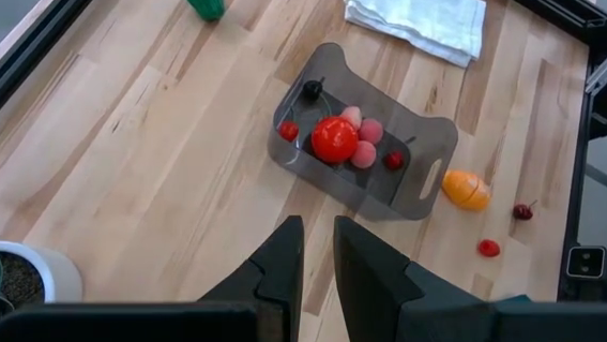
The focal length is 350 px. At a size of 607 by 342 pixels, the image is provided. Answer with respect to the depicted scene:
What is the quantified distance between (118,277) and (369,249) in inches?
13.56

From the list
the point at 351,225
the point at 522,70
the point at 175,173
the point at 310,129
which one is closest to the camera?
the point at 351,225

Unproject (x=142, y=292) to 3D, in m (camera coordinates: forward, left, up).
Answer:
(0.347, 0.165, -0.124)

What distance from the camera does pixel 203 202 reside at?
15.28 inches

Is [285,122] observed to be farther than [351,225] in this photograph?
Yes

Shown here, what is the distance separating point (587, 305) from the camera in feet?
0.121

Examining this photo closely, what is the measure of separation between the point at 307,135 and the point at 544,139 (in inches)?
15.72

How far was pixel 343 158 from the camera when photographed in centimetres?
41.7

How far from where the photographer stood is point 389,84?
507mm

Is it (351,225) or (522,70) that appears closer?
(351,225)

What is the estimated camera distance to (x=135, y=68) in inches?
16.00

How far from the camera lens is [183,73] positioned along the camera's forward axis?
422mm

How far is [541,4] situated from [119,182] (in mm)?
748

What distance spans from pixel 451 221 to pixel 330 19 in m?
0.332

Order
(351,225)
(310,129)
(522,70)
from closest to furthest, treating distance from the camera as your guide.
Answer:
(351,225) → (310,129) → (522,70)

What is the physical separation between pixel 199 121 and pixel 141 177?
0.092 metres

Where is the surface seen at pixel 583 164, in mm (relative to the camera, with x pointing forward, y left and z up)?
(575, -457, 10)

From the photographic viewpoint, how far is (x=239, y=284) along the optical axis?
6.3 cm

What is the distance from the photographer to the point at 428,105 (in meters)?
0.517

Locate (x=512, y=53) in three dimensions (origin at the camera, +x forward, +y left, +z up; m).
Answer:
(0.598, -0.355, 0.200)

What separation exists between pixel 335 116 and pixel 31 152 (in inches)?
13.15

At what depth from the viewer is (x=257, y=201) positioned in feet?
1.331

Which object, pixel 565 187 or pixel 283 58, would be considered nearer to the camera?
pixel 283 58
